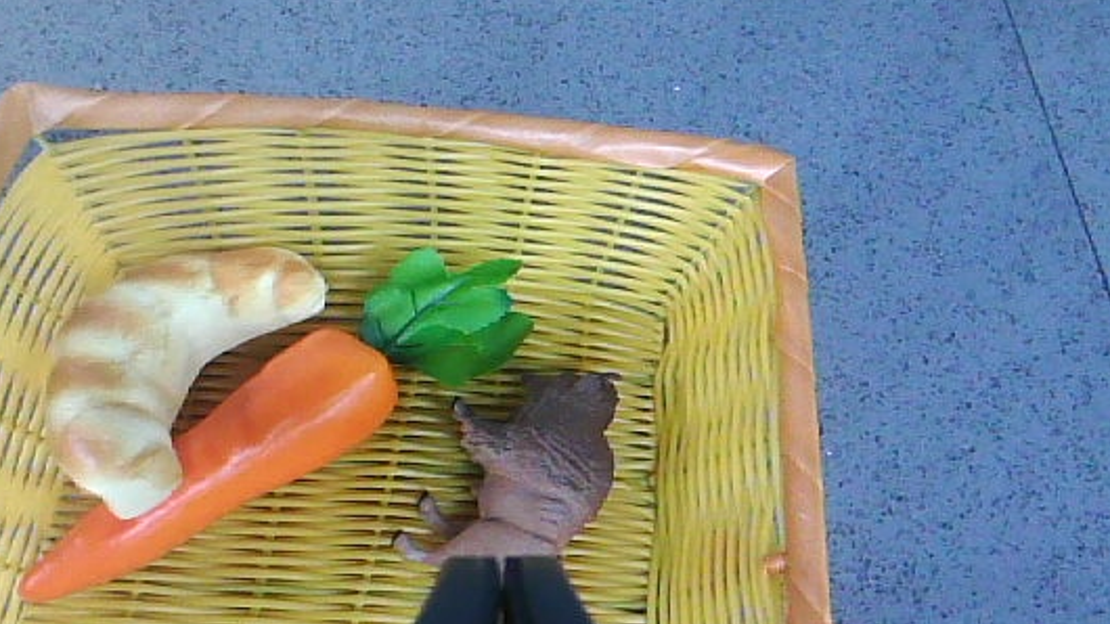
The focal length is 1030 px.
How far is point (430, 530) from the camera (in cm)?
37.0
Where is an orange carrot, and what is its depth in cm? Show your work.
Location: (313, 405)
Endpoints: (22, 596), (383, 356)
Size in pixels = √((383 − 22)² + (596 − 356)²) = 433 px
True size ≈ 14.3 cm
Depth = focal length × true size / size in pixels = 1030 × 14.3 / 433 = 34.0 cm
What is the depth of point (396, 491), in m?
0.378
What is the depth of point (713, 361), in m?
0.372
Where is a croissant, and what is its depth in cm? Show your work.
Location: (137, 342)
Endpoints: (66, 471), (247, 249)
Size in pixels = √((247 − 66)² + (471 − 249)²) = 286 px
True size ≈ 10.0 cm
Depth = focal length × true size / size in pixels = 1030 × 10.0 / 286 = 36.0 cm
